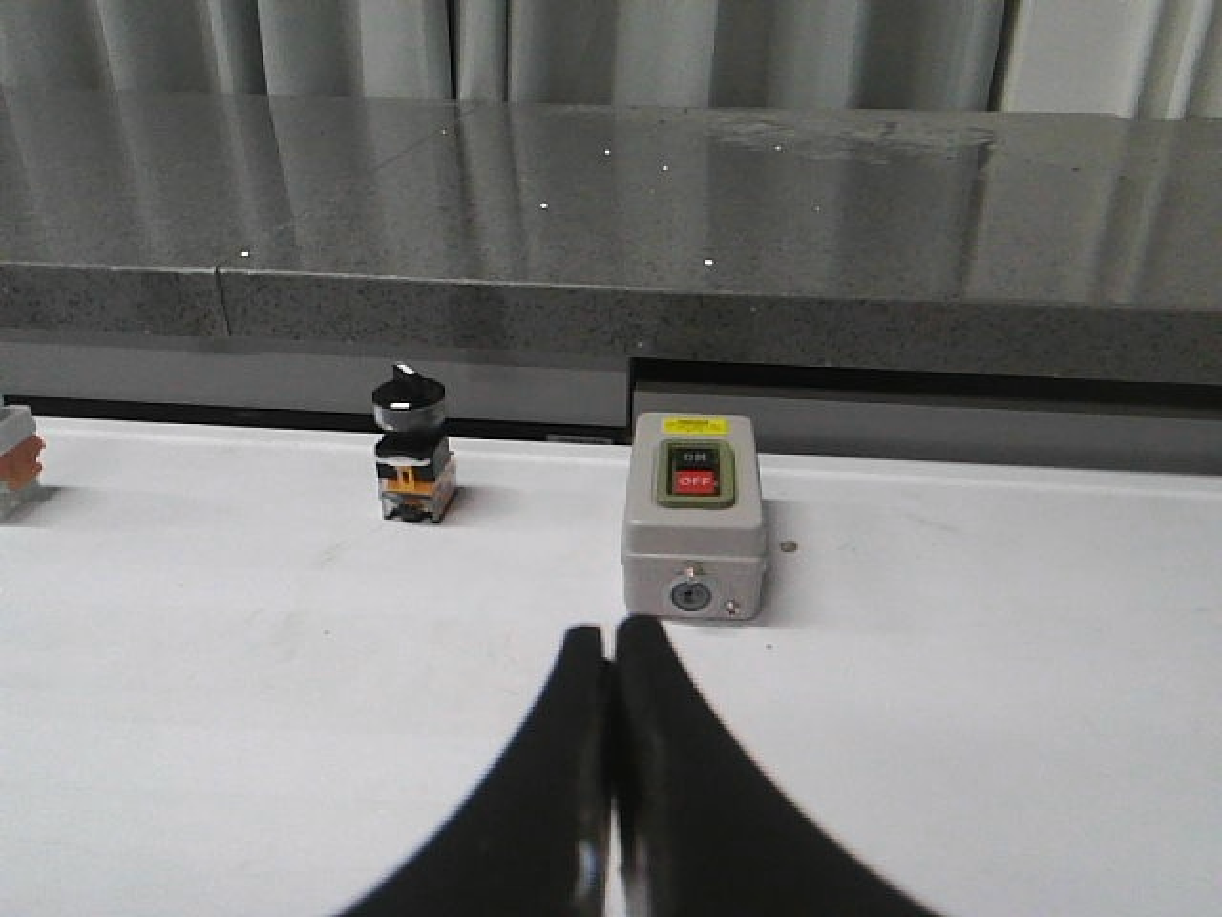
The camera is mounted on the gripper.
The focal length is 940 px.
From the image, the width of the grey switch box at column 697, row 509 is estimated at 5.8 cm.
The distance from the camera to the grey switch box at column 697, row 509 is 38.7 cm.
